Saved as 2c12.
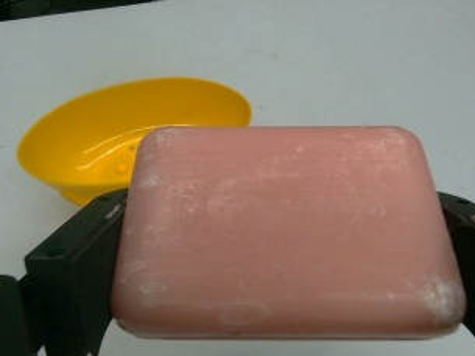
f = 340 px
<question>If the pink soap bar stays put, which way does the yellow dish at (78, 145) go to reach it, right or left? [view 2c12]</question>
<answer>Right</answer>
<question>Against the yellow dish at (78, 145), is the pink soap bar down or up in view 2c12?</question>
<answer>Down</answer>
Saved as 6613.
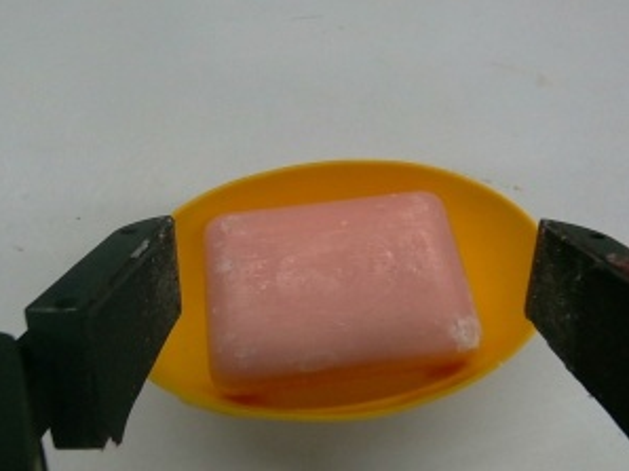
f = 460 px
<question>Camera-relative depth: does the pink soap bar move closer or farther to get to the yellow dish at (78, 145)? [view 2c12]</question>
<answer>Farther</answer>
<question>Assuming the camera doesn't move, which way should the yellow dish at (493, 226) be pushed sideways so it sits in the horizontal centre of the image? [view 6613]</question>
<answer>Left</answer>
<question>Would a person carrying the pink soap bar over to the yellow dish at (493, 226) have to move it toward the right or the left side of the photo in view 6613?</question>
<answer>Right</answer>
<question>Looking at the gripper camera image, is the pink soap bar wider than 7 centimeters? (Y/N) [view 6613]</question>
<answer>N</answer>
